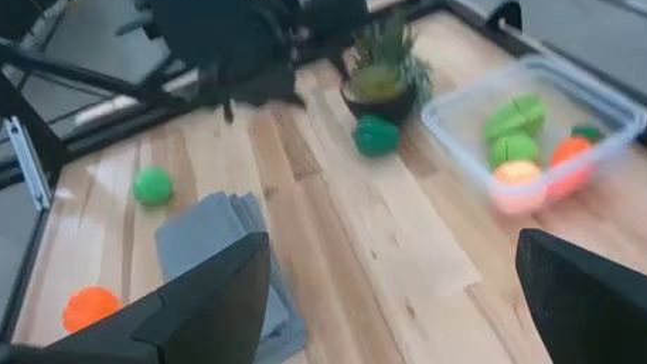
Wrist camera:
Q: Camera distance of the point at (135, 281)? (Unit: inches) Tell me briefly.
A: 21.8 inches or so.
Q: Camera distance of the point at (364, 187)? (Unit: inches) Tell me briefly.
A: 21.6 inches or so.
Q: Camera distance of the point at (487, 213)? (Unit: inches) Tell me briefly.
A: 18.4 inches or so.
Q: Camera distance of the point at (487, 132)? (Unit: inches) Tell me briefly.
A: 20.4 inches or so.
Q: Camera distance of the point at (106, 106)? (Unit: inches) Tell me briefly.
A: 35.5 inches or so.
